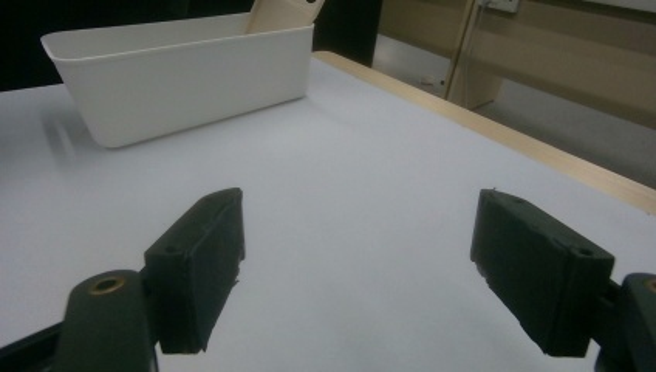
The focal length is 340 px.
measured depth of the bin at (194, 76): 35.0 cm
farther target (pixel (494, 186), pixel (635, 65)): Pixel (635, 65)
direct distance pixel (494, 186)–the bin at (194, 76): 32.6 cm
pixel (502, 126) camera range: 48.4 cm
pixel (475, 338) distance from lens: 20.7 cm
